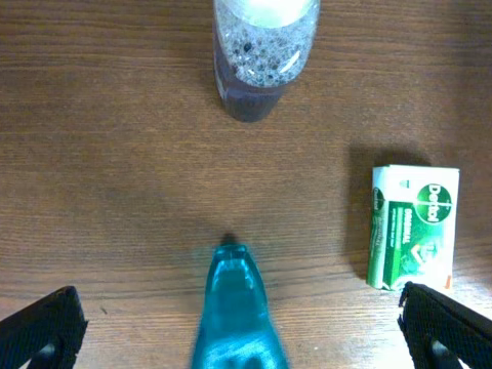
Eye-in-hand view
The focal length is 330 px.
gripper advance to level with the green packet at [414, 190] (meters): 0.131
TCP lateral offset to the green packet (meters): 0.115 to the right
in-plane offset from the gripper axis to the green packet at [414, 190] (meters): 0.115 to the right, then 0.030 down
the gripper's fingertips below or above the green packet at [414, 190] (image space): below
